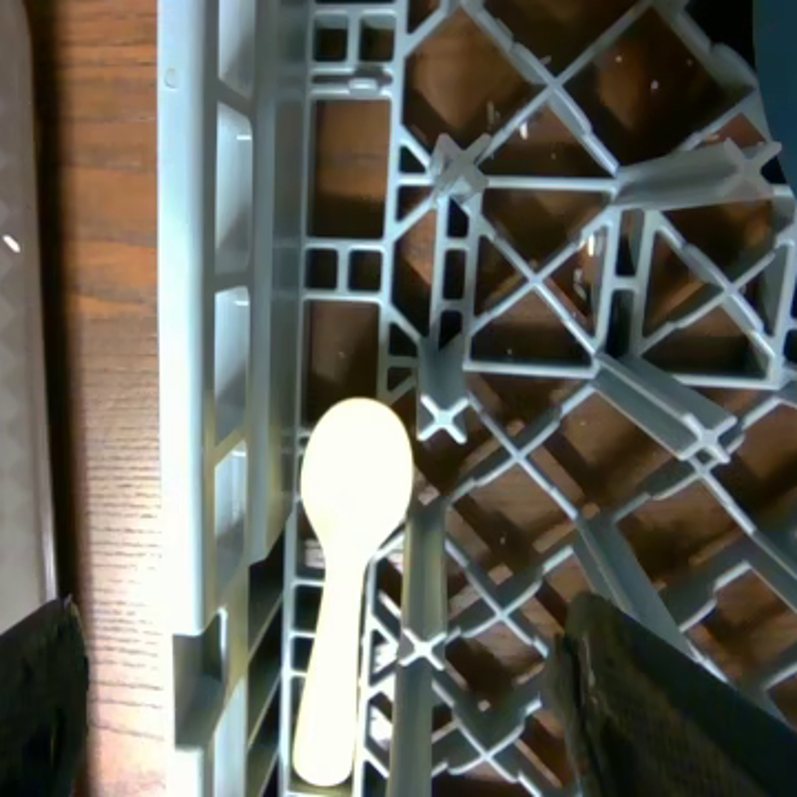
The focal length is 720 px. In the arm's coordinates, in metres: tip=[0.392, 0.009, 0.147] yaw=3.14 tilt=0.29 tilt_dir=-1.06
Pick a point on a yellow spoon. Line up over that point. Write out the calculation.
Yellow spoon: pixel (357, 468)
Where the gripper would land: (368, 446)
Offset right in the picture: about -0.004 m
Offset up in the picture: about -0.008 m
Picture right, in the arm's axes = (cos(yaw), sin(yaw)) = (cos(3.14), sin(3.14)) = (-1.000, 0.002)
Picture up, in the arm's axes = (-sin(yaw), cos(yaw)) = (-0.002, -1.000)
Move = offset right * picture right + offset up * picture up = -0.004 * (-1.000, 0.002) + (-0.008) * (-0.002, -1.000) = (0.004, 0.008) m
New position = tip + move = (0.392, 0.009) + (0.004, 0.008) = (0.396, 0.017) m
Length of the move = sqrt(0.004^2 + 0.008^2) = 0.009 m
Lined up before moving (within 0.02 m)? 0.009 < 0.02, so yes
